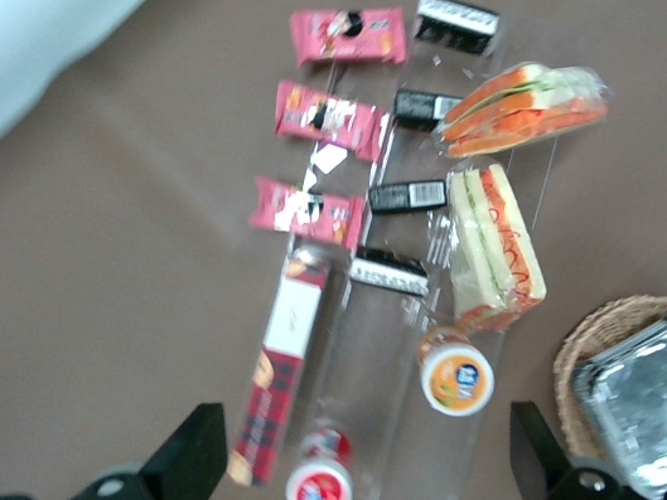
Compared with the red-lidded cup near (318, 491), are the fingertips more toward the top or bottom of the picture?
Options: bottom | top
top
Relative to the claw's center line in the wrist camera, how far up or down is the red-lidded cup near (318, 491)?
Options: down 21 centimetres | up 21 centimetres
down 21 centimetres
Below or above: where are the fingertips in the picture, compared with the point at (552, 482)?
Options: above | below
above
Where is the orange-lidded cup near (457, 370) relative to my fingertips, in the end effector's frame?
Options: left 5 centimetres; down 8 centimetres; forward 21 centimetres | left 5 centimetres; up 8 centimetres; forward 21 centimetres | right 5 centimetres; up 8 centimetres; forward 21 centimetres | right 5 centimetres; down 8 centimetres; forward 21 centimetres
right 5 centimetres; down 8 centimetres; forward 21 centimetres
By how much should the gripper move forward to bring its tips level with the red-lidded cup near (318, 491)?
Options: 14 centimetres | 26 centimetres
26 centimetres
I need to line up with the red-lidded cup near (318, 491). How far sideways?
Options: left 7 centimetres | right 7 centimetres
left 7 centimetres
